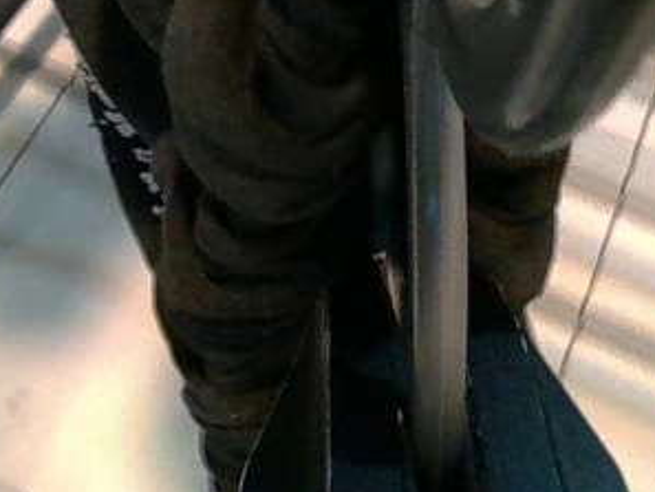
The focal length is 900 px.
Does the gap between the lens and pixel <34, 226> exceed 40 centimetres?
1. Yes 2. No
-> 1. Yes
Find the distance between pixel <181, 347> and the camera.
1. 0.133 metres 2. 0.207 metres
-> 1. 0.133 metres
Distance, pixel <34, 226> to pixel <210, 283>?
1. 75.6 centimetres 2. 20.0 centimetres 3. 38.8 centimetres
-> 1. 75.6 centimetres
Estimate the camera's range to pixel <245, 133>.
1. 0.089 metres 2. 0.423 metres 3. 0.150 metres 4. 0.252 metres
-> 1. 0.089 metres
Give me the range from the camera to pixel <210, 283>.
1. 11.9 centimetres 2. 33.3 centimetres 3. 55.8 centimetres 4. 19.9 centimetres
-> 1. 11.9 centimetres
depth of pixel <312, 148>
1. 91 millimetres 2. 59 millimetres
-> 1. 91 millimetres
